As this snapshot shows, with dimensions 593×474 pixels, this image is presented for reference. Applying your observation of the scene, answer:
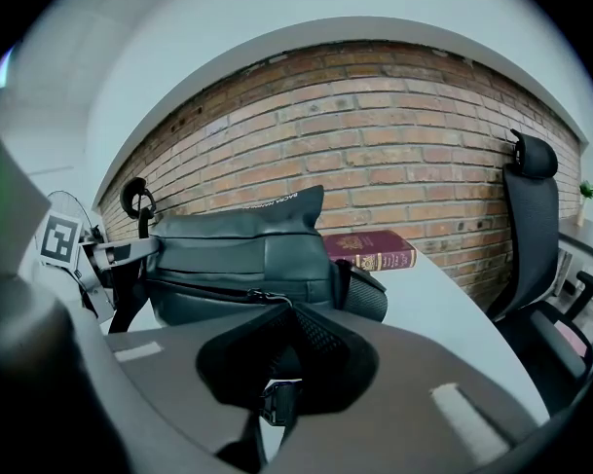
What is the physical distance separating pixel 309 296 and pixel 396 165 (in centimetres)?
44.4

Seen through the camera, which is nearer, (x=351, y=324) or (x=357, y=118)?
(x=351, y=324)

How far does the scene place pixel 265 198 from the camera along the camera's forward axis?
1.563 ft

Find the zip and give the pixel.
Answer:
(209, 290)

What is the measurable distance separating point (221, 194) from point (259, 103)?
1.157 feet

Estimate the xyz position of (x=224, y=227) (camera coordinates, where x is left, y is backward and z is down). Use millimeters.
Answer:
(81, -155, -11)

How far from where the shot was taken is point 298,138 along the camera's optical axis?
39.3cm

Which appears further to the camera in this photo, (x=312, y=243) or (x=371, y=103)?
(x=371, y=103)

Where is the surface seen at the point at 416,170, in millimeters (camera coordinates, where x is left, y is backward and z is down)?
(-354, -340, -193)

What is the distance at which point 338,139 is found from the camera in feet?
1.211

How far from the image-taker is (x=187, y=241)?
0.161m

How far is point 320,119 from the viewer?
1.179 feet

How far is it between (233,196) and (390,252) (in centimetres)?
52.1

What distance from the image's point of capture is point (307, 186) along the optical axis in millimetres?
433

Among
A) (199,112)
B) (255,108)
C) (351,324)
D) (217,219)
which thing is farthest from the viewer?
(199,112)

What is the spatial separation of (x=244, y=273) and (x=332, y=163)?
1.294 ft

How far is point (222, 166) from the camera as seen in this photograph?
47.6cm

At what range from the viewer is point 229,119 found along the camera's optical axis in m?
0.412
